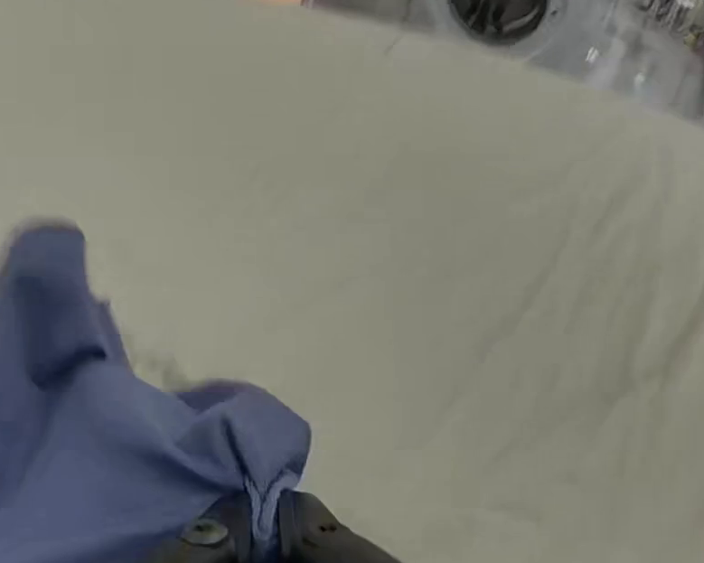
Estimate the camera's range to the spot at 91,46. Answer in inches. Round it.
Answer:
17 inches
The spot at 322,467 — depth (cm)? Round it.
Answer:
19 centimetres
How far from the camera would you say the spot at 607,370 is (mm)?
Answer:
257 millimetres
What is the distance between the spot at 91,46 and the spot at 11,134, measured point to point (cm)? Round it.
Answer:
18 centimetres
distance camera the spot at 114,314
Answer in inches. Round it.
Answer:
9 inches
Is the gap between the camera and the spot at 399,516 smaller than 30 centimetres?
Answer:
yes
